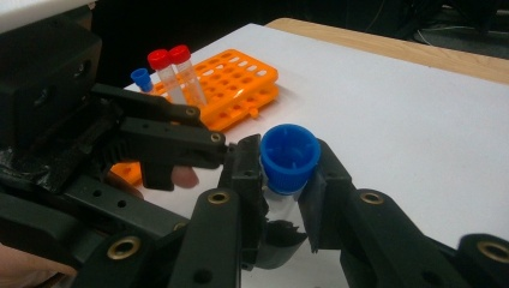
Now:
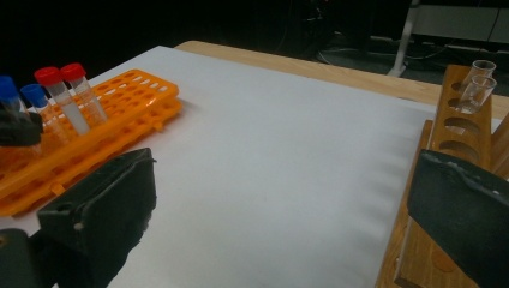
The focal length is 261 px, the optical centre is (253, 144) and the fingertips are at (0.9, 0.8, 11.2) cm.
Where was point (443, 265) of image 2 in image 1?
out of view
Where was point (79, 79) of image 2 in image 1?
[186, 61]
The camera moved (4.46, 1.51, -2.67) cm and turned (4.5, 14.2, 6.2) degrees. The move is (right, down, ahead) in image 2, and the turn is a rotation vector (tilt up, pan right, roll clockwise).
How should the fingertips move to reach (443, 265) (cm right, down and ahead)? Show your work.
In image 1: out of view, so can't triangulate
Depth by eye ≈ 12.4 cm
Right of the camera = (x − centre x) × depth ÷ focal length = (443 − 253) × 12.4 ÷ 261 = 9.0 cm
Down from the camera = (y − centre y) × depth ÷ focal length = (265 − 144) × 12.4 ÷ 261 = 5.7 cm
From the fingertips = (right, down, depth) − fingertips = (9.0, 5.7, 12.4) − (0.9, 0.8, 11.2) = (8.1, 4.9, 1.2) cm
Between the fingers? no
